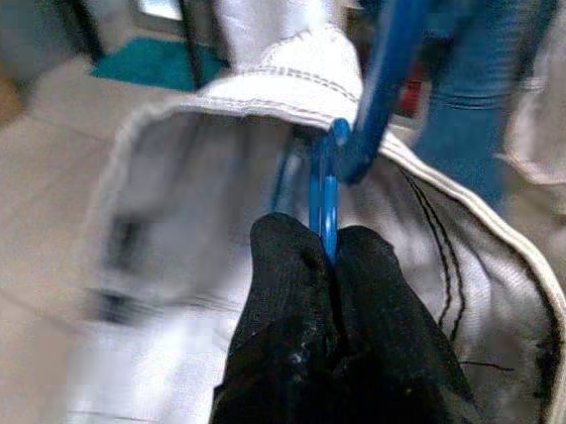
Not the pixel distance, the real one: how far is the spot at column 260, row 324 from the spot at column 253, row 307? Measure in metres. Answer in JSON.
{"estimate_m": 0.005}

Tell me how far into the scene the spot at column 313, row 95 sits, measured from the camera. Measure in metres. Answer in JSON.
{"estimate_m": 0.126}

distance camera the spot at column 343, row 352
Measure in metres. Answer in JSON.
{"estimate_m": 0.063}

